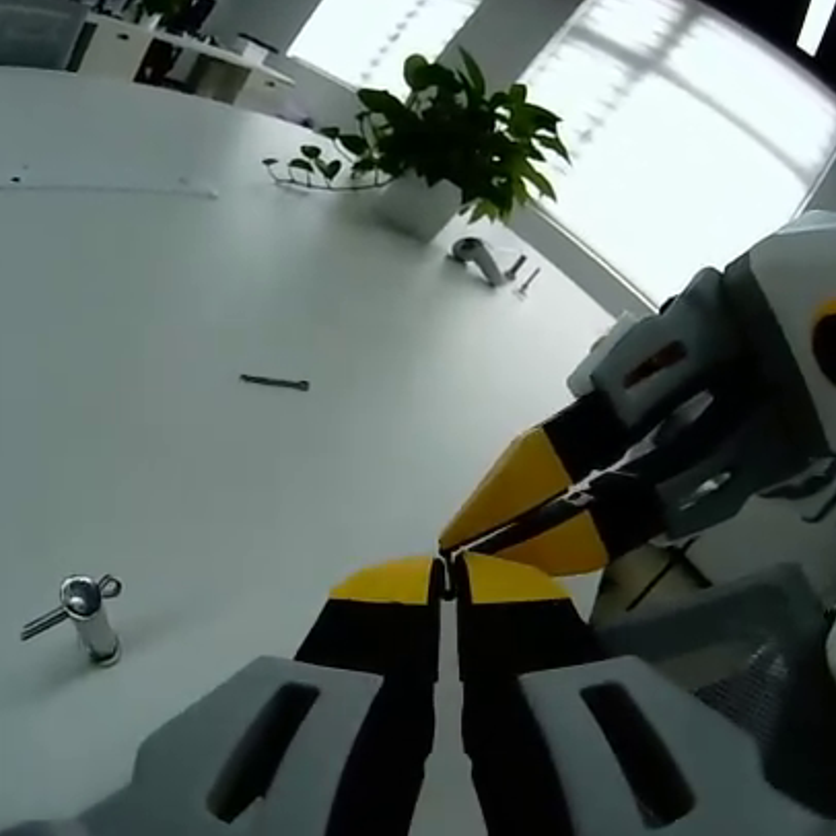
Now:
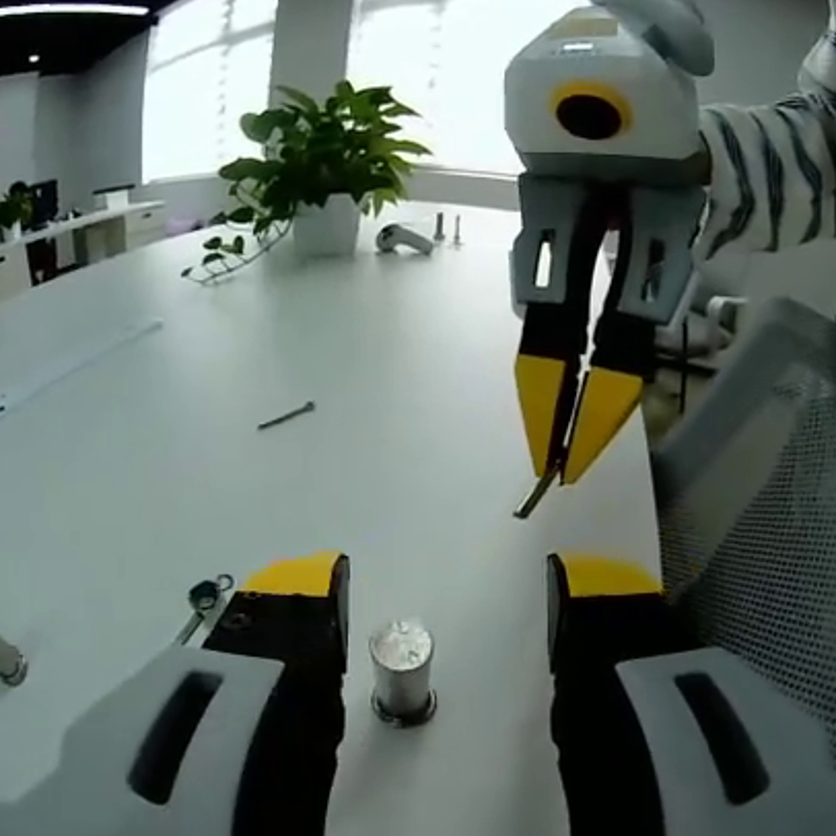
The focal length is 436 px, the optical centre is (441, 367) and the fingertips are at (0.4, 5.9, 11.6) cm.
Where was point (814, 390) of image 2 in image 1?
[766, 661]
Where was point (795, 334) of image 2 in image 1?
[788, 608]
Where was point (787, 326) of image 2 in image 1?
[786, 597]
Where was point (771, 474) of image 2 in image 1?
[686, 693]
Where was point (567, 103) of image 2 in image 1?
out of view
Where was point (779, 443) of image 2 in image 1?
[709, 679]
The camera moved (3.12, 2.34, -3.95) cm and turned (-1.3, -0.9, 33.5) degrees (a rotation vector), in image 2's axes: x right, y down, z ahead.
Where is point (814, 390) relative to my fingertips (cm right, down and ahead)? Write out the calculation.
In image 1: (766, 661)
Lens distortion: too large to triangulate
Depth by eye ≈ 19.2 cm
Right of the camera ≈ 22.6 cm
Down from the camera ≈ 1.4 cm
From the fingertips = (right, down, depth) - fingertips = (22.6, 1.4, 19.2) - (0.4, 5.9, 11.6) = (22.2, -4.5, 7.6) cm
Between the fingers? no
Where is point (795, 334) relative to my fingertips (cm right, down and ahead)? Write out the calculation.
In image 1: (788, 608)
Lens distortion: too large to triangulate
Depth by eye ≈ 21.6 cm
Right of the camera ≈ 23.3 cm
Down from the camera ≈ -2.1 cm
From the fingertips = (right, down, depth) - fingertips = (23.3, -2.1, 21.6) - (0.4, 5.9, 11.6) = (22.9, -8.0, 10.0) cm
Between the fingers? no
